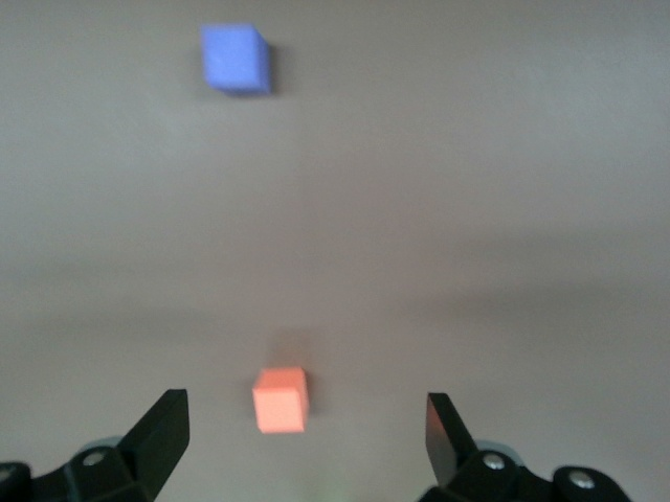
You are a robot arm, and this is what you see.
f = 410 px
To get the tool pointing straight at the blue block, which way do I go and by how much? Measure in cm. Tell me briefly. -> That's 10.0 centimetres to the left and 24.9 centimetres up.
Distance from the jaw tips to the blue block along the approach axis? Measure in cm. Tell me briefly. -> 32.0 centimetres along the approach axis.
